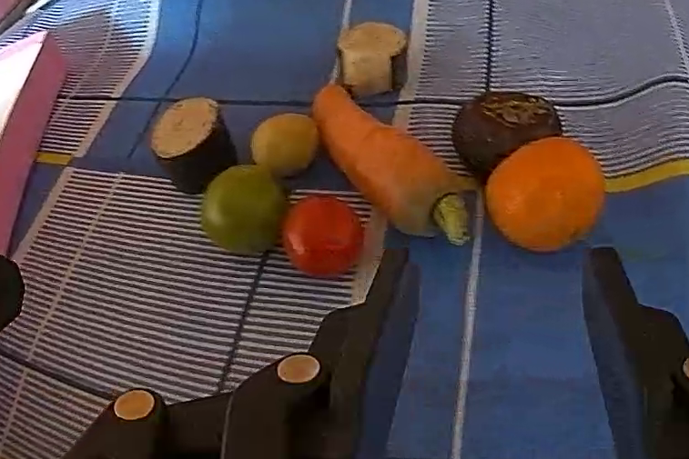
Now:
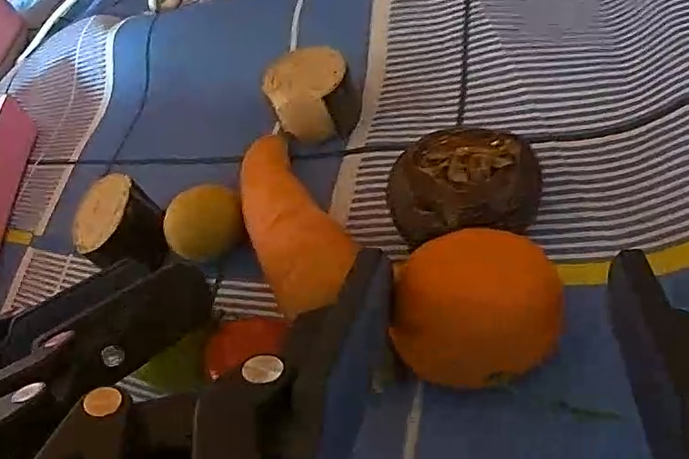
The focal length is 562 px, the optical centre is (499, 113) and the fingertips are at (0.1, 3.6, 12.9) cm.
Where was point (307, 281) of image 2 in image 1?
[405, 171]
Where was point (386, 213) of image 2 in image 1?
[446, 143]
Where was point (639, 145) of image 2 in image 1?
[619, 111]
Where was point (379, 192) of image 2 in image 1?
[434, 129]
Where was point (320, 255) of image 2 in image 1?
[414, 159]
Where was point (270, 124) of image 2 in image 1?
[327, 80]
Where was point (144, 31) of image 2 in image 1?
out of view
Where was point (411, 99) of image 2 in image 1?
[447, 71]
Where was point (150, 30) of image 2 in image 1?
out of view
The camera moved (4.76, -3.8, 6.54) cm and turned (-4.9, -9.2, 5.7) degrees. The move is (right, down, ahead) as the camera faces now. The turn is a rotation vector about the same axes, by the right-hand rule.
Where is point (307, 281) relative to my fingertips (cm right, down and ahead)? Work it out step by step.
Same point in image 1: (405, 171)
Lens distortion: too large to triangulate
Depth by eye: about 13.1 cm
Right of the camera: about -4.8 cm
Down from the camera: about 4.2 cm
From the fingertips = (right, down, depth) - fingertips = (-4.8, 4.2, 13.1) - (0.1, 3.6, 12.9) = (-4.9, 0.6, 0.2) cm
Would closing now pinch that exact spot? maybe
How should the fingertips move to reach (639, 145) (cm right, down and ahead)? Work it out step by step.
Same point in image 1: (619, 111)
Lens distortion: small
Corrected for the turn = (619, 111) rotated by (4.9, 9.2, -5.7) degrees = (715, 44)
Shift in y = 44 - 145 = -101 px
Pixels from centre = 44 - 113 = -69 px
Depth = (focal length * move down - pixels from centre * move ahead) / shift = (562 * (-3.8) - (-69) * 6.54) / (-101) = (-2135.6 - (-451.26)) / (-101) = -1684.34 / (-101) = 16.7 cm
Right of the camera = (x - centre x) * depth / focal length = (639 - 499) * 16.7 / 562 = 4.2 cm
Down from the camera = (y - centre y) * depth / focal length = (145 - 113) * 16.7 / 562 = 1.0 cm
From the fingertips = (right, down, depth) - fingertips = (4.2, 1.0, 16.7) - (0.1, 3.6, 12.9) = (4.1, -2.6, 3.8) cm
Would closing now pinch that exact spot? no
